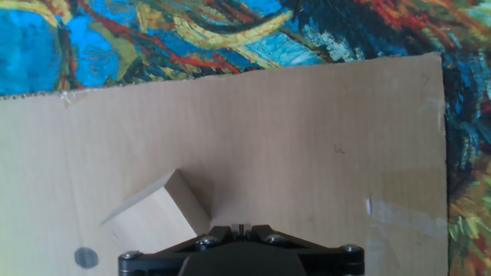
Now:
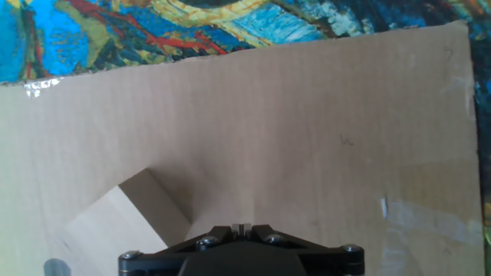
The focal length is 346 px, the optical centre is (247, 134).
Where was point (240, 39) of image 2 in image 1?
[252, 61]
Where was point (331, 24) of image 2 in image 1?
[329, 51]
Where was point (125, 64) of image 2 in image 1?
[151, 79]
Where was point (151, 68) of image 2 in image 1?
[175, 84]
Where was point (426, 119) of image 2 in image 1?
[405, 133]
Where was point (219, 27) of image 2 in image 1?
[234, 50]
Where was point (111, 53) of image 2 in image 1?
[139, 69]
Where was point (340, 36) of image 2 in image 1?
[336, 61]
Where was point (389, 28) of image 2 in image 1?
[377, 56]
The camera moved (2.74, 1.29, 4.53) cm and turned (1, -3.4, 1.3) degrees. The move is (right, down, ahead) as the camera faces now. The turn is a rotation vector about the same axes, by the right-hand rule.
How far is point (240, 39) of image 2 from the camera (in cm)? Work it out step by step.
Match in image 1: (252, 61)
Lens distortion: small
With the camera's turn undone = (252, 61) rotated by (-1, 3.4, -1.3) degrees = (271, 67)
Shift in x = 271 − 240 = 31 px
Pixels from centre = 271 − 247 = 24 px
Depth = (focal length × move right − pixels from centre × move ahead) / shift = (346 × 2.74 − 24 × 4.53) / 31 = (948.04 − 108.72) / 31 = 839.32 / 31 = 27.1 cm
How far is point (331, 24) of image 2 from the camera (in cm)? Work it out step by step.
Match in image 1: (329, 51)
Lens distortion: small
With the camera's turn undone = (329, 51) rotated by (-1, 3.4, -1.3) degrees = (349, 54)
Shift in y = 54 − 24 = 30 px
Pixels from centre = 54 − 134 = -80 px
Depth = (focal length × move down − pixels from centre × move ahead) / shift = (346 × 1.29 − (-80) × 4.53) / 30 = (446.34 − (-362.4)) / 30 = 808.74 / 30 = 27.0 cm
